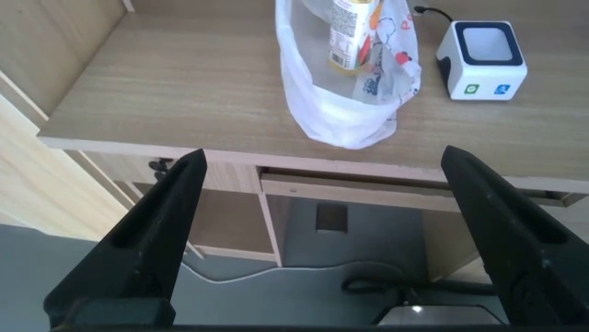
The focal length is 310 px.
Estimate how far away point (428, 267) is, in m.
1.038
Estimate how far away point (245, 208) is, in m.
1.026
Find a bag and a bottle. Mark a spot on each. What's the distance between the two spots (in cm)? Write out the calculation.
Bag: at (342, 106), depth ≈ 34.6 cm
Bottle: at (356, 13), depth ≈ 41.3 cm
Offset in the image plane ≈ 14.5 cm
Depth offset = 41.3 − 34.6 = 6.7 cm
Total distance = √(offset in the image plane² + depth offset²) = √(14.5² + 6.7²) = 16.0 cm
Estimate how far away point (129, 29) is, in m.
0.586
